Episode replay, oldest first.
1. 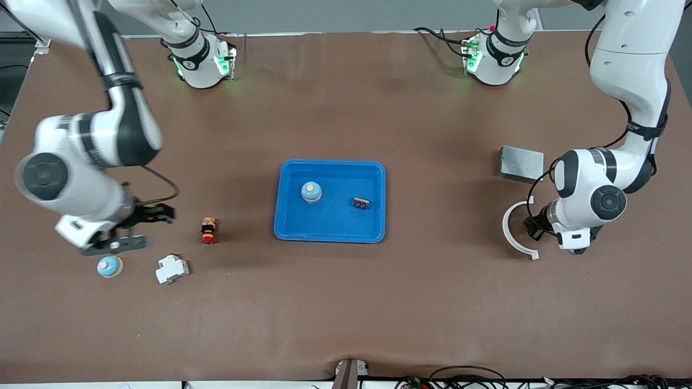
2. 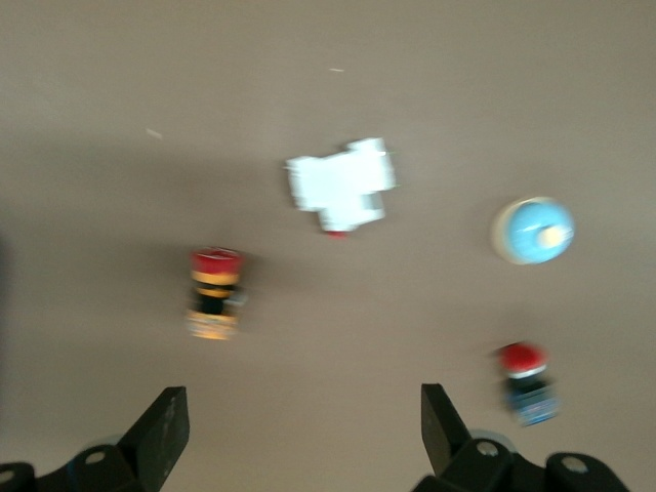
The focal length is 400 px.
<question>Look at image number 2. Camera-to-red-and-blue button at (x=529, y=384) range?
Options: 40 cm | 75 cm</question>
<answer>40 cm</answer>
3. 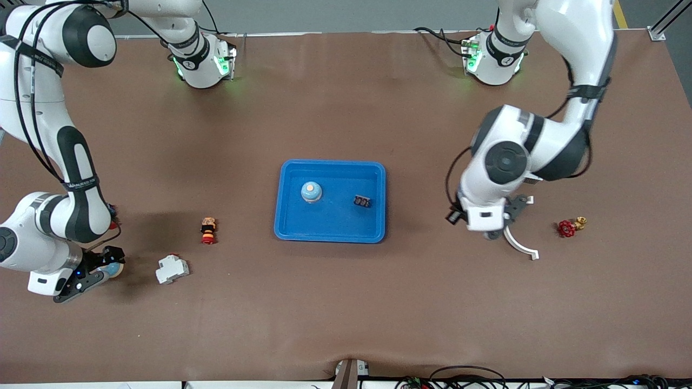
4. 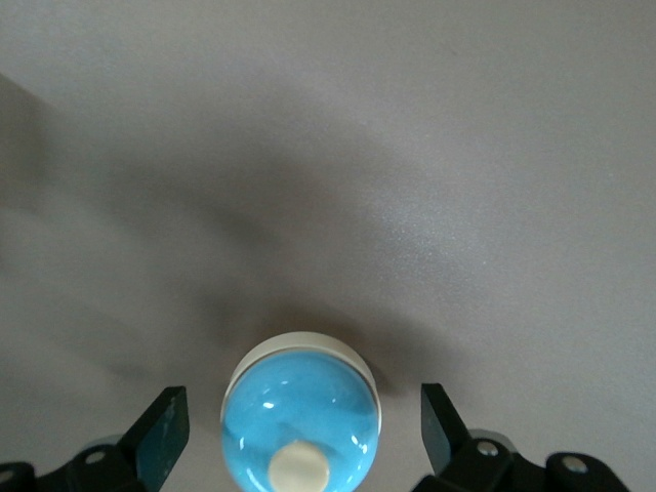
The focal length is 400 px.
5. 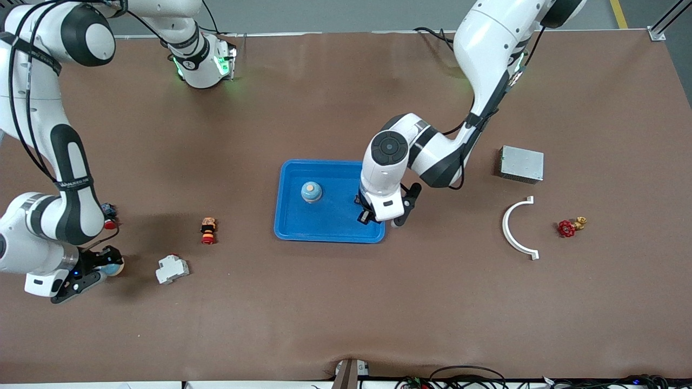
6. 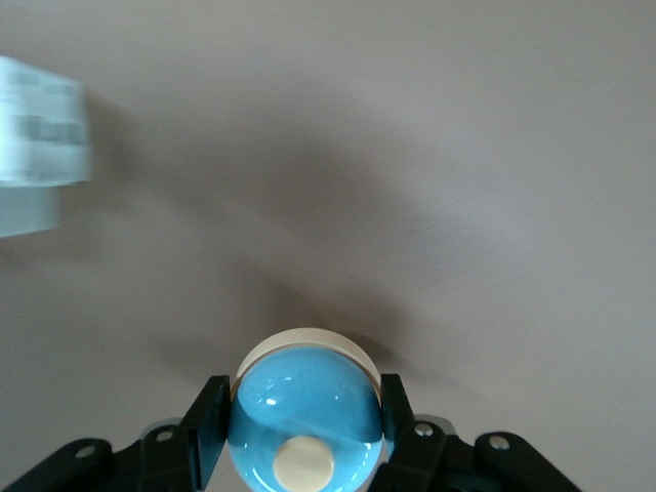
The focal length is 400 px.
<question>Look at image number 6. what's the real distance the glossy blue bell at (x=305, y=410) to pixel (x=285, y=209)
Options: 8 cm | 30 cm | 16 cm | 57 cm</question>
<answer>8 cm</answer>
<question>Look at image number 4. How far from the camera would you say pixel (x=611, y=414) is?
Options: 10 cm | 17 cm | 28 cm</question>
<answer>17 cm</answer>
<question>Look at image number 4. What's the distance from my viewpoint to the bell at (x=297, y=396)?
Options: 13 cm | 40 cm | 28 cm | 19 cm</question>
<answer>13 cm</answer>
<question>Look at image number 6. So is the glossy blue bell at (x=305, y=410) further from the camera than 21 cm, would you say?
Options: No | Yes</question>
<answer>No</answer>
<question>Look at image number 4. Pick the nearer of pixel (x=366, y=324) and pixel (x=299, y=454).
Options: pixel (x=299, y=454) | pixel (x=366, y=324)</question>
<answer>pixel (x=299, y=454)</answer>
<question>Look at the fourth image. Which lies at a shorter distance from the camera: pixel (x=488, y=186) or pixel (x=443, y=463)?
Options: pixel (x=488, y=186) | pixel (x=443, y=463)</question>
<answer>pixel (x=443, y=463)</answer>
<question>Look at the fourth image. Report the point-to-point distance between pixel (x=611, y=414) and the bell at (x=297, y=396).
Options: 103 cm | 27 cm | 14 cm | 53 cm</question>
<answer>14 cm</answer>
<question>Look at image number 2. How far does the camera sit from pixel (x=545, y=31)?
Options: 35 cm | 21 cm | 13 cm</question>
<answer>35 cm</answer>
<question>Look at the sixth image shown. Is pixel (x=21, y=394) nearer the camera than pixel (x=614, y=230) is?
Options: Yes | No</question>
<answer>No</answer>
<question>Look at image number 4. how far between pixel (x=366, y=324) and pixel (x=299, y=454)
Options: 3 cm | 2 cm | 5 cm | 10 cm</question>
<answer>5 cm</answer>
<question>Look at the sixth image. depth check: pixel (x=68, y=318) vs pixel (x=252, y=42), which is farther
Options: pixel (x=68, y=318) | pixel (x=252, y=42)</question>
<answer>pixel (x=68, y=318)</answer>
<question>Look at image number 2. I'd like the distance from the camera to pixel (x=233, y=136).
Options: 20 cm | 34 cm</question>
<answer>34 cm</answer>
